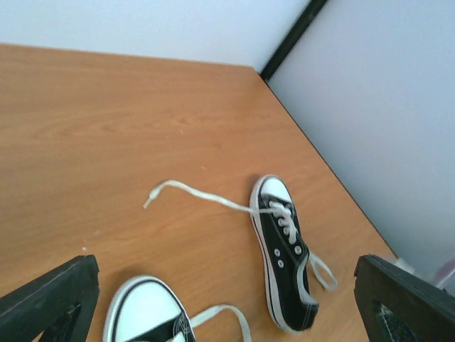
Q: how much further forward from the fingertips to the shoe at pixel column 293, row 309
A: 7.5 in
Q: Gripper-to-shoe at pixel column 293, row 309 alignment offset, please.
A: right 3.6 in / down 10.0 in
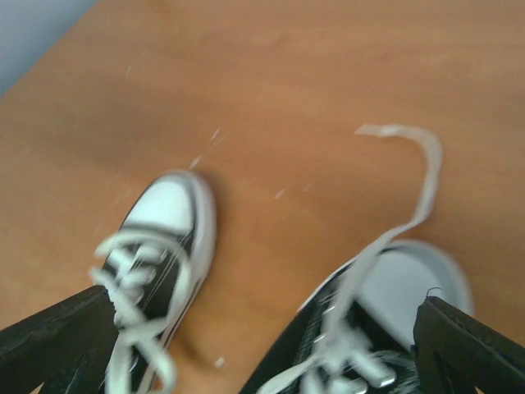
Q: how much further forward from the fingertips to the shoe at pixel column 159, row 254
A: 4.8 in
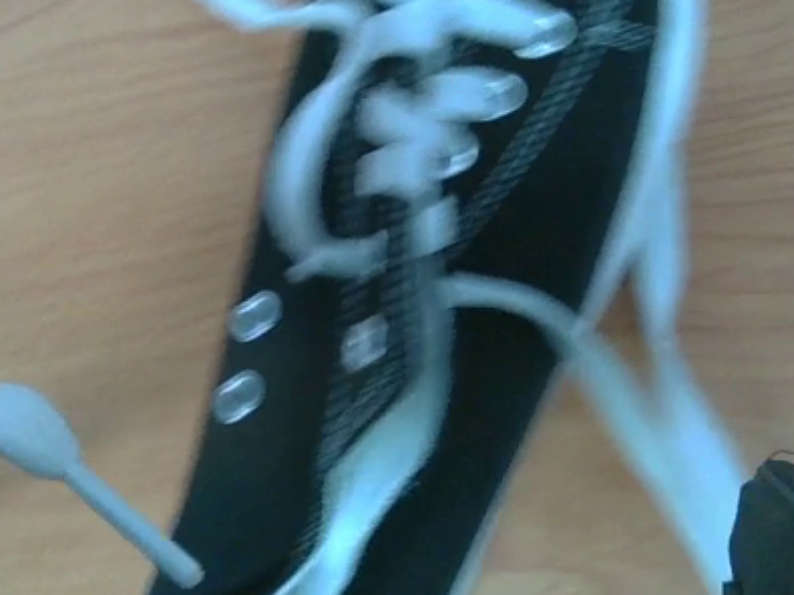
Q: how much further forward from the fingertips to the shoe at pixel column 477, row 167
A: 3.5 in
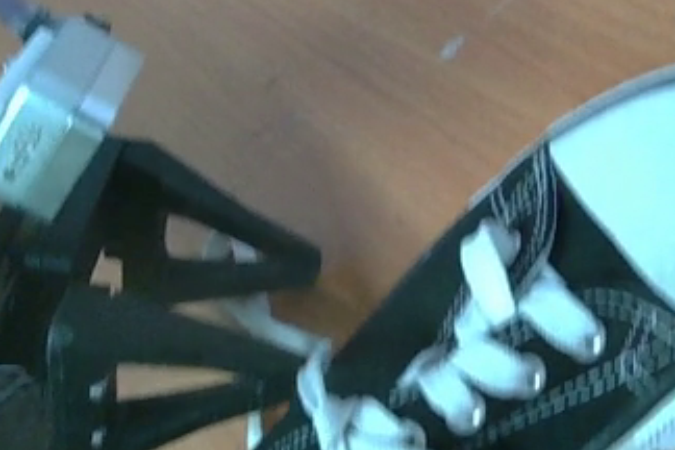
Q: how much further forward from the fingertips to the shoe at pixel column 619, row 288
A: 3.3 in
